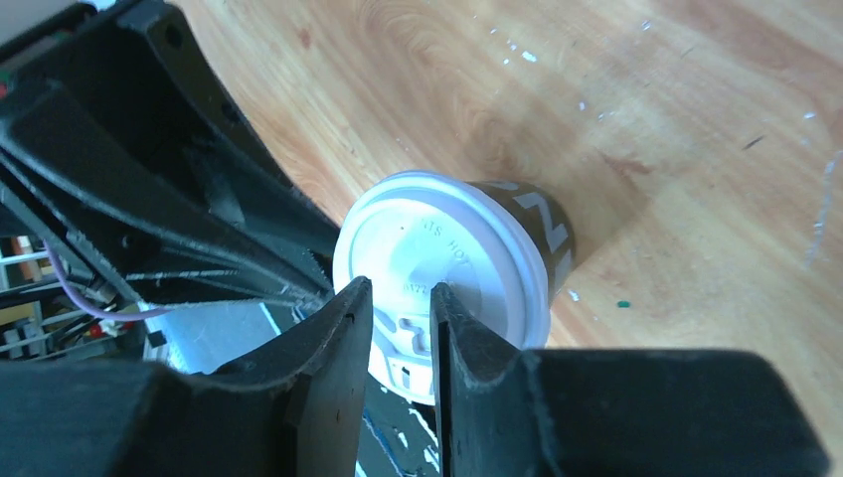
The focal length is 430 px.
Query: Is the closest approach of the TCP's axis to the white lid within 5 cm?
[A] Yes [B] No
Result: A
Query: Along the gripper's forward direction, how far do the fingertips have left to the white lid? Round it.
Result: 1 cm.
